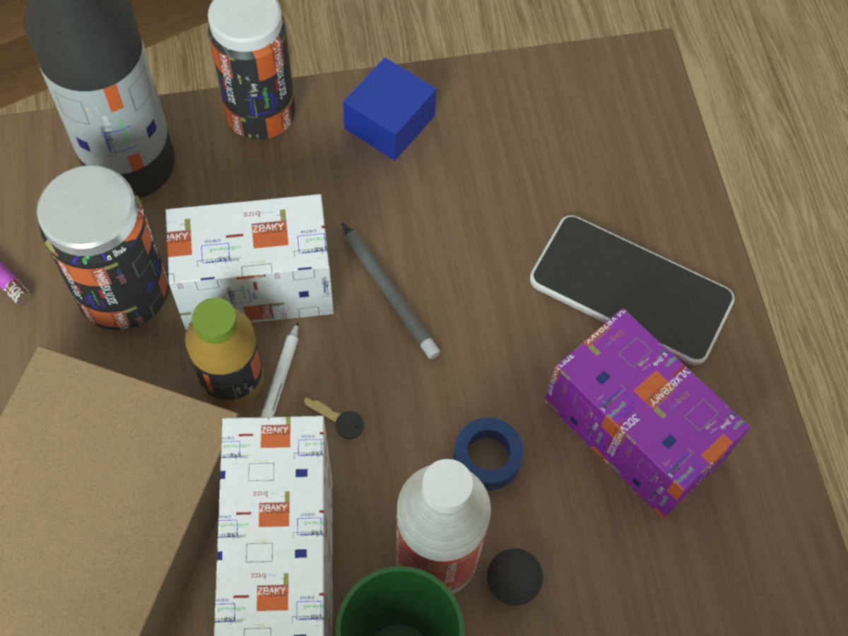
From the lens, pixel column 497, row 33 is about 224.0 centimeters away.
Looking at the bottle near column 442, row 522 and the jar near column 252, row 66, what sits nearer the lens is the bottle.
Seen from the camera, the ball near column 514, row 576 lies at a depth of 83.1 centimeters.
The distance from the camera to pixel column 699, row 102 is 218.6 centimeters.
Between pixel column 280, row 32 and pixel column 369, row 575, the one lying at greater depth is pixel column 280, row 32.
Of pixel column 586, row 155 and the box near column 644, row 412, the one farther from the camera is pixel column 586, row 155.
